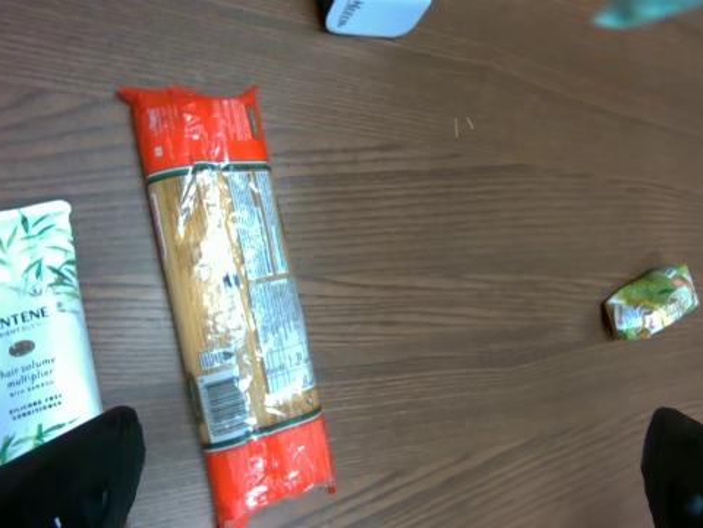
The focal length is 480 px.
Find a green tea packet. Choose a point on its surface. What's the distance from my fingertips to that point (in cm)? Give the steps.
Where the fingertips would meet: pixel (380, 434), depth: about 9.5 cm
Green tea packet: pixel (652, 302), depth: about 53.3 cm
Ahead = object depth - fingertip depth = 53.3 - 9.5 = 43.8 cm
Right of the fingertips: about 30.2 cm
Down from the fingertips: about 0.8 cm
Total distance = sqrt(ahead^2 + right^2 + down^2) = sqrt(43.8^2 + 30.2^2 + 0.8^2) = 53.2 cm
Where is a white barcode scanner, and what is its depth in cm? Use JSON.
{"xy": [391, 21], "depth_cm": 40.9}
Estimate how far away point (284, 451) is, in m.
0.32
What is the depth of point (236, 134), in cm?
32.6
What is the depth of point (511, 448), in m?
0.46
